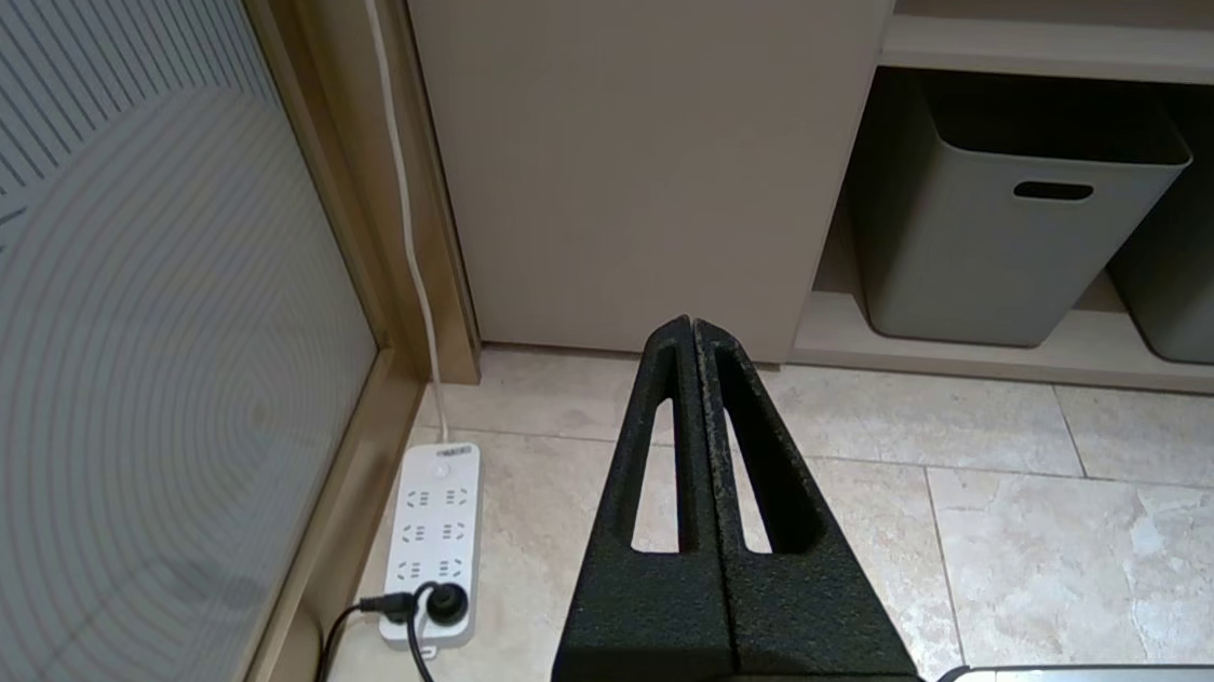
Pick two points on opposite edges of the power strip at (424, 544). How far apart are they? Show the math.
Actual size ≈ 9.1 cm
Opposite edges: (391, 543), (477, 546)
Size in the image = √((477 - 391)² + (546 - 543)²) = 86 px
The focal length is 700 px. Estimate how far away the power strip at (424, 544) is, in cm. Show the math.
Depth = focal length × actual size / size in the image = 700 × 9.1 / 86 = 74.1 cm
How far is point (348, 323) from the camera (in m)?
0.713
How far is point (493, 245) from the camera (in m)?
0.790
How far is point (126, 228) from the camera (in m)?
0.416
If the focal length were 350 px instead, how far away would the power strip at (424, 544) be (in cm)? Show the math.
Depth = focal length × actual size / size in the image = 350 × 9.1 / 86 = 37.0 cm
